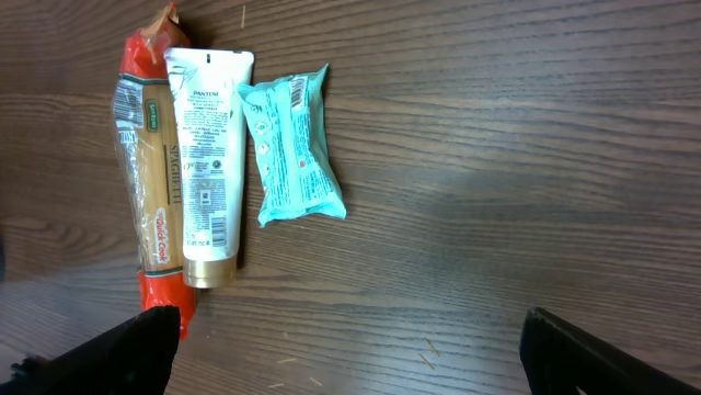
From where this photo was taken, how far away is the point at (335, 69)? Tell me briefly.
0.302 m from the camera.
From where this photo was taken, how far away is the point at (479, 282)? Tell me briefly.
0.277 m from the camera.
From where this photo was taken, how far away is the point at (629, 198)? Tell me briefly.
0.238 m from the camera.
From where this photo was taken, how far away is the point at (498, 335)? Tell me briefly.
0.275 m from the camera.
From where this photo was taken, how far away is the point at (581, 138)? Tell me briefly.
0.244 m from the camera.
From where this photo was taken, how far away is the point at (689, 194)? Tell me briefly.
0.227 m from the camera.
